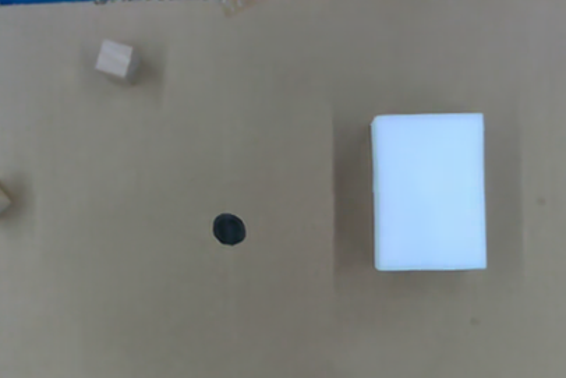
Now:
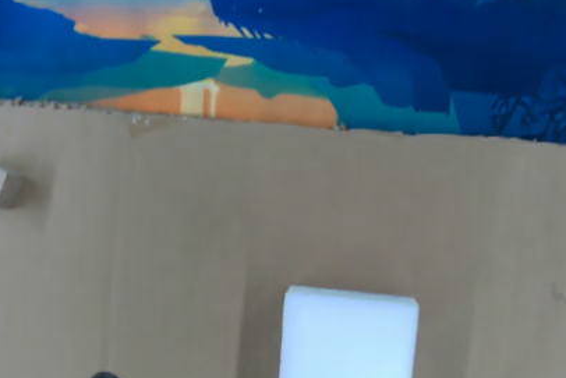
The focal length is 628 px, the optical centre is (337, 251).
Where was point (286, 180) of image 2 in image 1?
[357, 38]
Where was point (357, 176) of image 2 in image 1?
[414, 28]
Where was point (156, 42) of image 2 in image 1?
out of view
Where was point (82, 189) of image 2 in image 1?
[190, 63]
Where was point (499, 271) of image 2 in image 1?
[536, 91]
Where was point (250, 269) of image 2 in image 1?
[335, 115]
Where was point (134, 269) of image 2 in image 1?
[240, 126]
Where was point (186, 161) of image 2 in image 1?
[273, 31]
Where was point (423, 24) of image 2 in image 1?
out of view
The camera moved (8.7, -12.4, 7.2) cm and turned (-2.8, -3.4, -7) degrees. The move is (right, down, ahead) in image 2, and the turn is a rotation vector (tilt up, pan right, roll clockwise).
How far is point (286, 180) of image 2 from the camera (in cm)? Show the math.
Match in image 1: (357, 38)
Lens distortion: small
With the camera's turn undone = (357, 38) rotated by (2.8, 3.4, 7) degrees = (423, 9)
Parallax in y = 9 − 180 = -171 px
Pixels from centre = 9 − 251 = -242 px
Depth = (focal length × move down − pixels from centre × move ahead) / parallax = (628 × (-12.4) − (-242) × 7.2) / (-171) = (-7787.2 − (-1742.4)) / (-171) = -6044.8 / (-171) = 35.3 cm
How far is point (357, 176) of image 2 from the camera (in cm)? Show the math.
Match in image 1: (414, 28)
Lens distortion: small
With the camera's turn undone = (414, 28) rotated by (2.8, 3.4, 7) degrees = (483, 4)
Parallax in y = 4 − 176 = -172 px
Pixels from centre = 4 − 251 = -247 px
Depth = (focal length × move down − pixels from centre × move ahead) / parallax = (628 × (-12.4) − (-247) × 7.2) / (-172) = (-7787.2 − (-1778.4)) / (-172) = -6008.8 / (-172) = 34.9 cm
